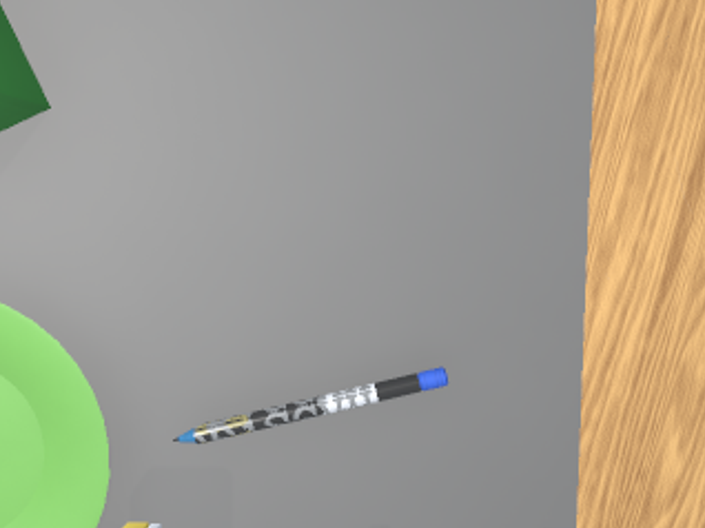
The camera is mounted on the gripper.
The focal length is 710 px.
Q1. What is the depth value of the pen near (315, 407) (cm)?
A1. approx. 31.4 cm

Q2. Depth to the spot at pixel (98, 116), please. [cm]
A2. approx. 31.0 cm

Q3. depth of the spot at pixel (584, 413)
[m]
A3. approx. 0.324 m

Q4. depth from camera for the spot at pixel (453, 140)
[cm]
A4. approx. 31.2 cm

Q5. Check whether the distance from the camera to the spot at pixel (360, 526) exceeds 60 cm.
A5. no

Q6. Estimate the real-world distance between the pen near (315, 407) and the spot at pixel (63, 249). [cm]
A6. approx. 13.3 cm

